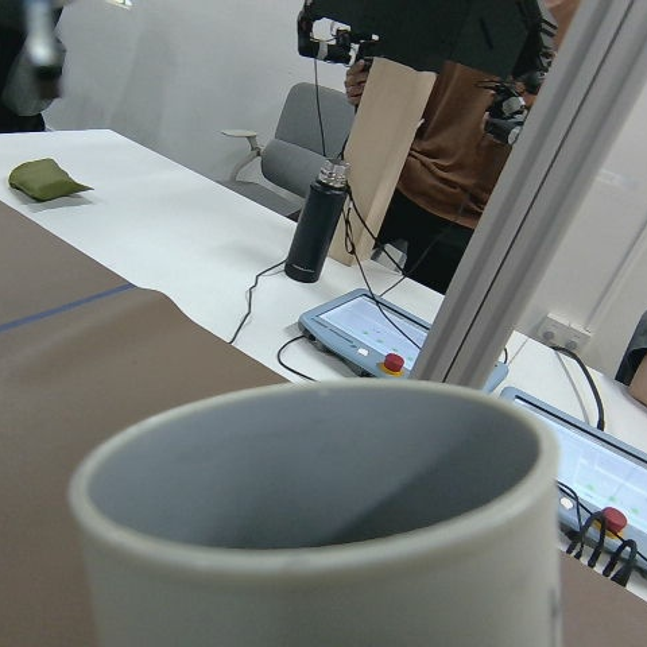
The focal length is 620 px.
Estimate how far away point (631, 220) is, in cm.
213.7
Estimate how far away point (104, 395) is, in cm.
59.3
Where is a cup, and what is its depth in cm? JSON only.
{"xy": [372, 512], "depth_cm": 14.8}
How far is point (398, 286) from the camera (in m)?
1.257
